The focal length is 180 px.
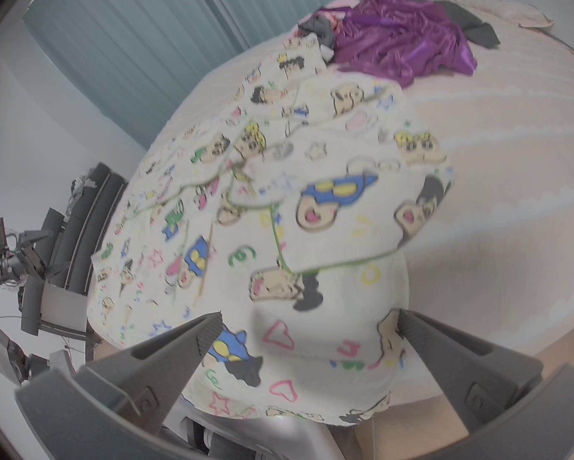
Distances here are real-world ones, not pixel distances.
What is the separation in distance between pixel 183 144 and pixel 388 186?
16.44 inches

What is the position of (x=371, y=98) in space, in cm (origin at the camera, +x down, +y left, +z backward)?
(-13.9, -8.6, -15.5)

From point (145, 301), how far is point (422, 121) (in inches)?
13.77

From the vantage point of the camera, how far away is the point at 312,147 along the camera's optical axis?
0.170 m

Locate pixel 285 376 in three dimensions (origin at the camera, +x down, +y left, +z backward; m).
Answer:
(0.091, 0.003, -0.098)

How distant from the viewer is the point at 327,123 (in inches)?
6.96

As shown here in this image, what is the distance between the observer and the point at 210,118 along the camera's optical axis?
1.184ft

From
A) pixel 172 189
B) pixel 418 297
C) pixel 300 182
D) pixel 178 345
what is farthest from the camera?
pixel 172 189

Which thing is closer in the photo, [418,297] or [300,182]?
[418,297]

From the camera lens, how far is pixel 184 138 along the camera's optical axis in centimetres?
37.4

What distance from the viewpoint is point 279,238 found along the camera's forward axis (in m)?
0.125

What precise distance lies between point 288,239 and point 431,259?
3.51 inches

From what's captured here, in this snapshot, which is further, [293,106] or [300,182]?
[293,106]

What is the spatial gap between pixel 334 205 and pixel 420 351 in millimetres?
96

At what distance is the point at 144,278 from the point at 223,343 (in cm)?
15.1

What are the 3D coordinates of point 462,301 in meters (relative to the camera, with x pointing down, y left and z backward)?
(0.042, -0.098, -0.073)

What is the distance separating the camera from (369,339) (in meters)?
0.086

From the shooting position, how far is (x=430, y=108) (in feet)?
0.434

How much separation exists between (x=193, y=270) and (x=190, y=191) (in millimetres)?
112

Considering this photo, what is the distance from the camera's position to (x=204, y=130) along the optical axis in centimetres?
32.9

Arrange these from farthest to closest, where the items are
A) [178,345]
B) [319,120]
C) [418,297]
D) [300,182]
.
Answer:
[319,120]
[300,182]
[418,297]
[178,345]

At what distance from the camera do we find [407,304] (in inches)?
3.36
